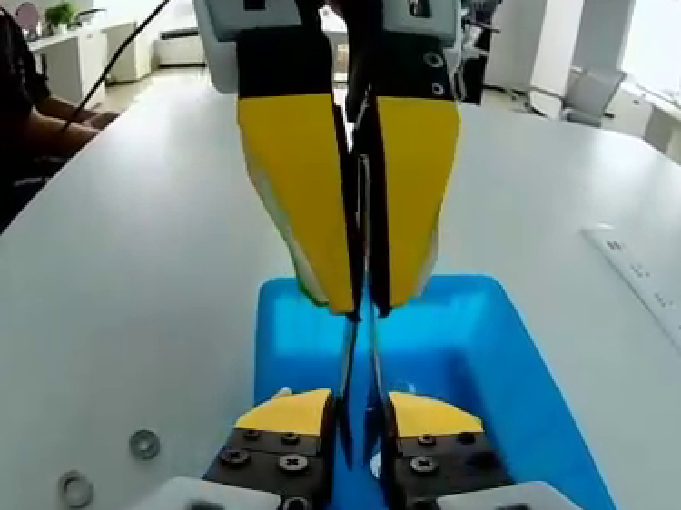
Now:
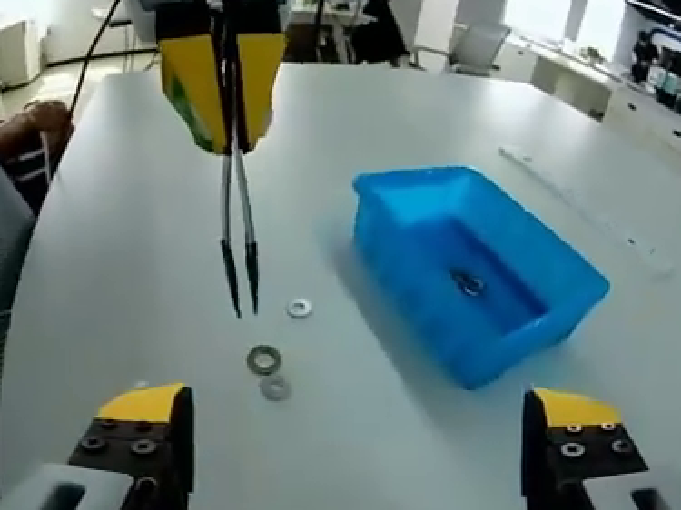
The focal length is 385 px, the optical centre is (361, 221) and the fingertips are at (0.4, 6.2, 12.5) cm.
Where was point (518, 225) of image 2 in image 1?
[526, 379]
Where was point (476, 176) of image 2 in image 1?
[497, 294]
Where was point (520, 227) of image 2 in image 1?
[528, 382]
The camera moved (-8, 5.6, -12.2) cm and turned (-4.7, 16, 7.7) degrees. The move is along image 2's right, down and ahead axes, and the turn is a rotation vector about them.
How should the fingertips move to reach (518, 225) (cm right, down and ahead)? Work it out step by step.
Match in image 1: (526, 379)
Lens distortion: too large to triangulate
Estimated depth ~ 29.0 cm
Right of the camera ~ 12.6 cm
Down from the camera ~ 0.4 cm
From the fingertips = (right, down, depth) - fingertips = (12.6, 0.4, 29.0) - (0.4, 6.2, 12.5) = (12.2, -5.8, 16.5) cm
Is that point where the fingertips would close? no
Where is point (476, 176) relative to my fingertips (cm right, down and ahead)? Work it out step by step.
Match in image 1: (497, 294)
Lens distortion: small
With the camera's turn undone = (497, 294) rotated by (4.7, -16, -7.7) degrees = (390, 248)
Disparity in x = 390 - 476 = -86 px
Pixels from centre = 390 - 361 = 29 px
Depth = (focal length * move right - pixels from centre * move ahead) / disparity = (385 * (-8) - 29 * (-12.2)) / (-86) = (-3080 - (-353.8)) / (-86) = -2726.2 / (-86) = 31.7 cm
Right of the camera ~ 9.9 cm
Down from the camera ~ -3.8 cm
From the fingertips = (right, down, depth) - fingertips = (9.9, -3.8, 31.7) - (0.4, 6.2, 12.5) = (9.5, -10.0, 19.2) cm
Is that point where the fingertips would close? no
